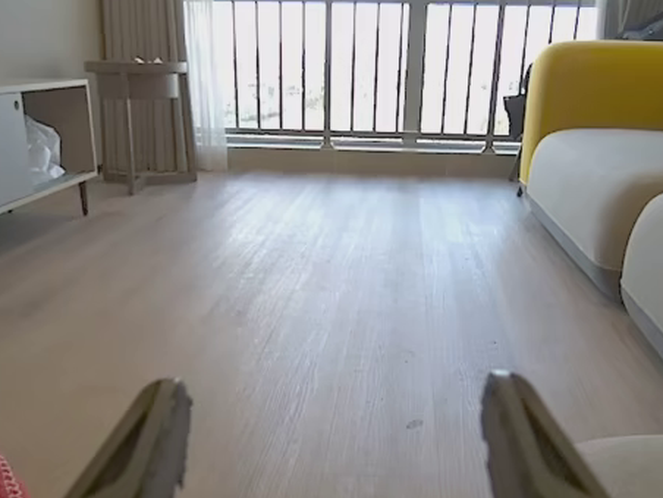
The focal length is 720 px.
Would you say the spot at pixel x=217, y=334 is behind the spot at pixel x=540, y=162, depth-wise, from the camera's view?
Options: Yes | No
No
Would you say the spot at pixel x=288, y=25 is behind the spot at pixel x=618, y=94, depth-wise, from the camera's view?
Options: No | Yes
Yes
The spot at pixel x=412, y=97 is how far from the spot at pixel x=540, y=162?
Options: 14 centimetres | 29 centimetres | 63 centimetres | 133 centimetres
133 centimetres
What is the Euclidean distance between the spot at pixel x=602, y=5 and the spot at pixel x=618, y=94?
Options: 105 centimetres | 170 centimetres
105 centimetres
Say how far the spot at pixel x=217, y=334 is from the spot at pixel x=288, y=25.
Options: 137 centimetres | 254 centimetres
254 centimetres
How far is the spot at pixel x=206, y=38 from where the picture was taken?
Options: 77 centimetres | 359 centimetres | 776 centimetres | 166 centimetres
359 centimetres
